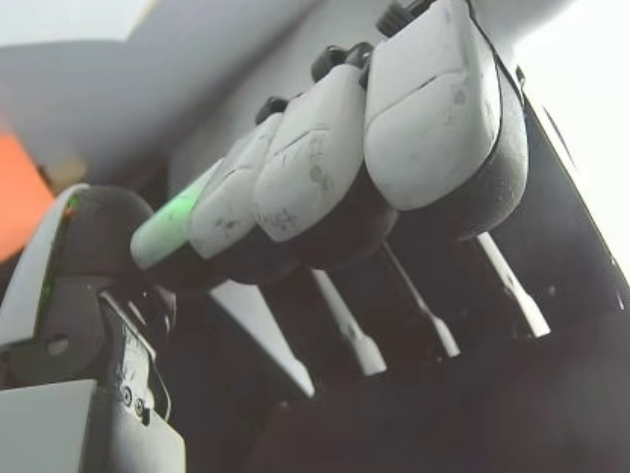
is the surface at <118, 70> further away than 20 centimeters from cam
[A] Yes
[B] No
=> [A]
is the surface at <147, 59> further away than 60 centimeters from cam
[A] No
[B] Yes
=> [A]
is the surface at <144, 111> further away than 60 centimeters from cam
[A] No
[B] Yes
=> [A]
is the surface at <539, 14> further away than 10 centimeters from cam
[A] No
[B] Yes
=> [B]
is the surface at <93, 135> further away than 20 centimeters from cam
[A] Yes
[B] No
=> [A]
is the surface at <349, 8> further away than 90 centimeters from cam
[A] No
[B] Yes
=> [A]
